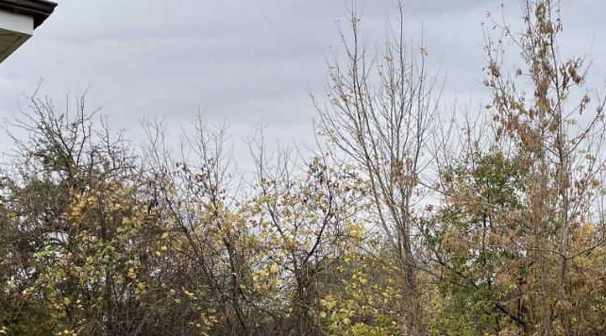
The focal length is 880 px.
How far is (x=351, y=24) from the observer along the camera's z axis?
49.2ft

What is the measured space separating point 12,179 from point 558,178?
1261 cm

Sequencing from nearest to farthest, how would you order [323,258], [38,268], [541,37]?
[541,37] → [323,258] → [38,268]

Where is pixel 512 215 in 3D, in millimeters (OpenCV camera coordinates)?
(3083, 701, 12816)

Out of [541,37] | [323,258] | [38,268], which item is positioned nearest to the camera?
[541,37]

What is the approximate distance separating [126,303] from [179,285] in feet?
4.50

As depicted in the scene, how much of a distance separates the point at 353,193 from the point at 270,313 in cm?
270

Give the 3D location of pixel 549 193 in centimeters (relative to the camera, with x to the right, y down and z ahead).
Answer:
(358, 36, 1256)

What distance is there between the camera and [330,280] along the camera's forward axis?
621 inches

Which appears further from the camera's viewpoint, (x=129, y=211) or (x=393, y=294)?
(x=129, y=211)

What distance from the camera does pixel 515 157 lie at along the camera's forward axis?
1350 centimetres

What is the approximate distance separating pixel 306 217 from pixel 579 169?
5.01 m

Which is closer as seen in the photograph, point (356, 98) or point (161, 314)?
point (356, 98)

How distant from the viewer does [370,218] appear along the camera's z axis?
1484cm

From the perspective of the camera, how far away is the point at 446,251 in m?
13.8

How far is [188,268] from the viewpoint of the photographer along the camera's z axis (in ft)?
54.8

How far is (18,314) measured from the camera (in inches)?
768

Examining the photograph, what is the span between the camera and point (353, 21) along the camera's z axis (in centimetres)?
1499

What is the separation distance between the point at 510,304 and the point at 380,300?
227cm

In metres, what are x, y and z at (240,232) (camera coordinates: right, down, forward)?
(-1.10, 1.15, 15.78)

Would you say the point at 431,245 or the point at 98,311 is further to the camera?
the point at 98,311

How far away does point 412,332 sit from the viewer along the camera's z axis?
47.1ft

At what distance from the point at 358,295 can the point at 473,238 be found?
249cm
